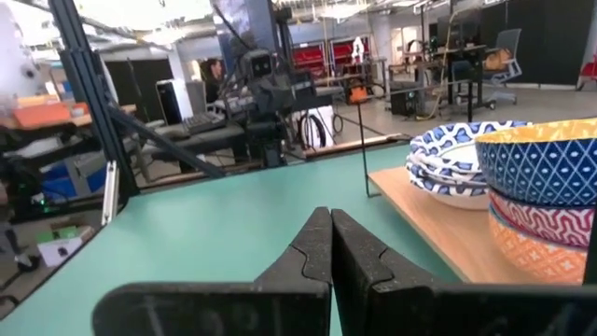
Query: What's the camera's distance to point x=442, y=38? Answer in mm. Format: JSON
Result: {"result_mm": 4884}
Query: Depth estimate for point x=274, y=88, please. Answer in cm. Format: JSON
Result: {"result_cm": 54.8}
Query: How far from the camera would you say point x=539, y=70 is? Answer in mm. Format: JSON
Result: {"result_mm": 5222}
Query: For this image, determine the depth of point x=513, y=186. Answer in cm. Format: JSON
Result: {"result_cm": 21.4}
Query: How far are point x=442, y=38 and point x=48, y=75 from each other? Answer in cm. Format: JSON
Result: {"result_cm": 566.3}
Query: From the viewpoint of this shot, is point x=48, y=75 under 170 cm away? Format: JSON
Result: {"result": false}
